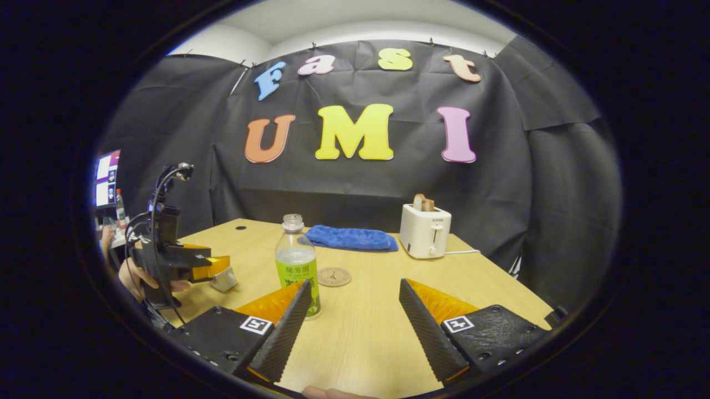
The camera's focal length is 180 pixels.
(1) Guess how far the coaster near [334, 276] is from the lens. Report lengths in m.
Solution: Looking through the camera, the coaster near [334, 276] is about 0.378 m away.
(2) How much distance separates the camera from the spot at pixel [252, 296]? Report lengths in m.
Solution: The range from the camera to the spot at pixel [252, 296] is 0.266 m.
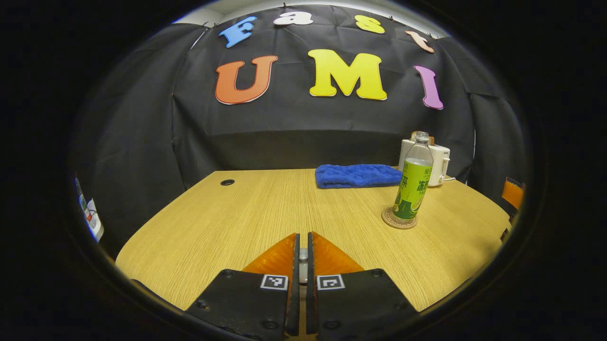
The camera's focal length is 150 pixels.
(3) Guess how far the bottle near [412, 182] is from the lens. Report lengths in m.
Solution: Looking through the camera, the bottle near [412, 182] is about 0.209 m away.
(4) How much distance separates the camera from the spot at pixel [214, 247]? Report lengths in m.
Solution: The range from the camera to the spot at pixel [214, 247] is 0.202 m.
